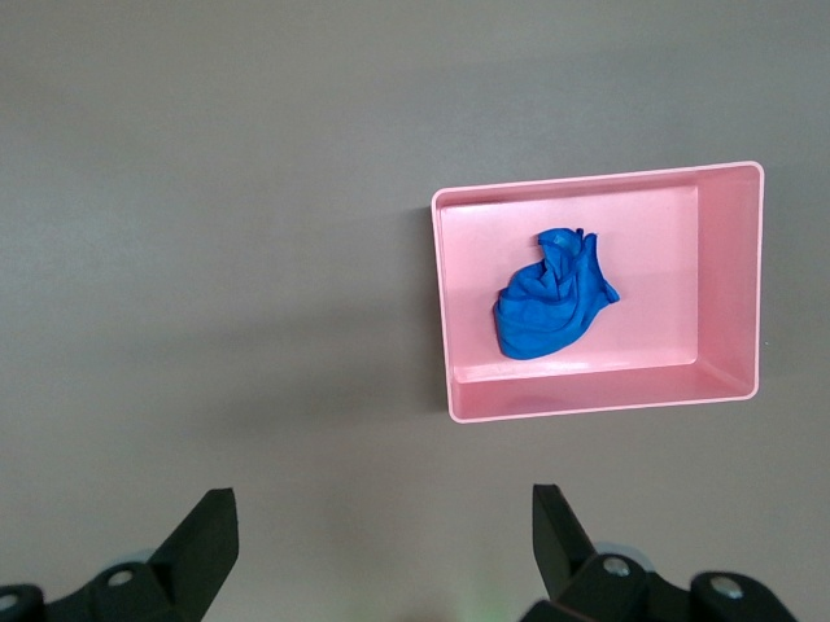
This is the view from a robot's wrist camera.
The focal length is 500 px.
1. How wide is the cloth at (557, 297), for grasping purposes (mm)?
103 mm
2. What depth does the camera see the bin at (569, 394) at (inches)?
22.3 in
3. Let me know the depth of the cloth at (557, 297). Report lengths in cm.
57.5 cm
